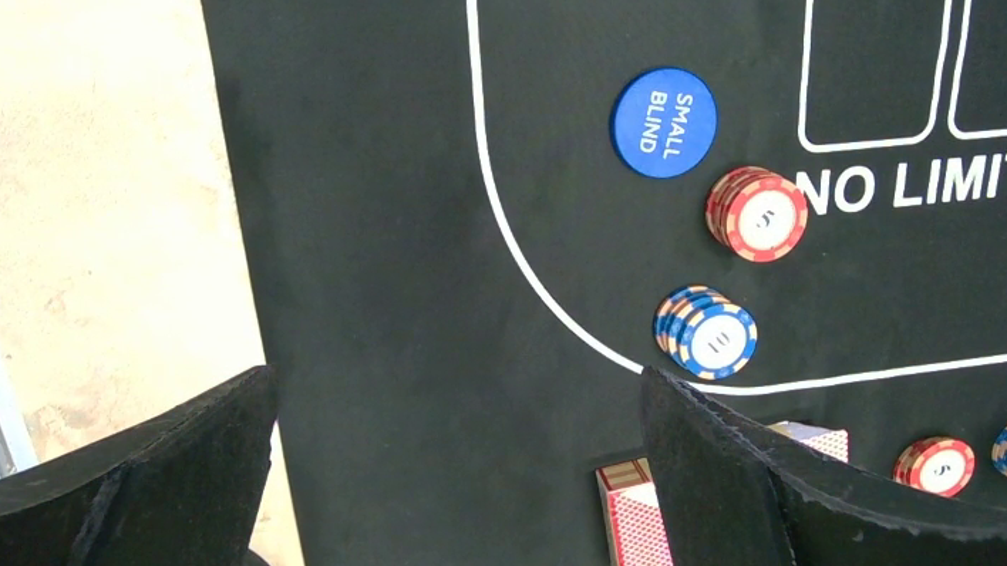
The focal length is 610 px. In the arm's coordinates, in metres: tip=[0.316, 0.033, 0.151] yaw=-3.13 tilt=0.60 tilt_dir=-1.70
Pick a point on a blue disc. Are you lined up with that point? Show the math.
Blue disc: pixel (664, 115)
Spot straight below the gripper: (441, 257)
Offset right in the picture ≈ 0.101 m
Offset up in the picture ≈ 0.065 m
Picture right, in the arm's axes = (cos(yaw), sin(yaw)) = (cos(-3.13), sin(-3.13)) = (-1.000, -0.012)
Picture up, in the arm's axes = (-sin(yaw), cos(yaw)) = (0.012, -1.000)
Move = offset right × picture right + offset up × picture up = 0.101 × (-1.000, -0.012) + 0.065 × (0.012, -1.000) = (-0.100, -0.066) m
Goal = tip + move = (0.316, 0.033) + (-0.100, -0.066) = (0.216, -0.033) m
Length of the move = √((-0.100)² + (-0.066)²) = 0.120 m
Lined up (within 0.02 m)? 0.120 ≥ 0.02, so no
